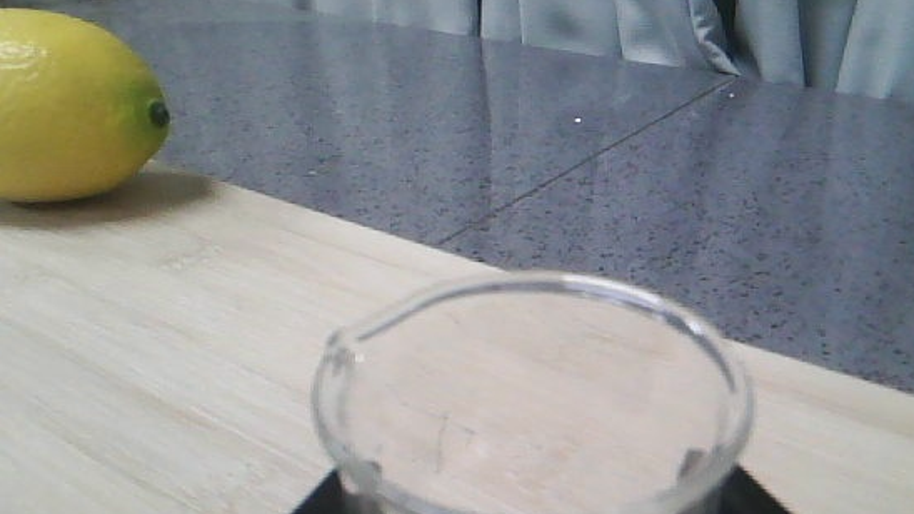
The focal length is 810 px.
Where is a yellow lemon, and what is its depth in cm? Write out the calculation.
Location: (82, 102)
Opposite edges: (83, 20), (83, 196)
Apparent size = 196 - 20 = 176 px
Physical size ≈ 5.6 cm
Depth = focal length · physical size / apparent size = 810 · 5.6 / 176 = 25.8 cm
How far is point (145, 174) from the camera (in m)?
0.310
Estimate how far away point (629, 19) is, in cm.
55.0
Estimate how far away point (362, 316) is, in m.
0.221
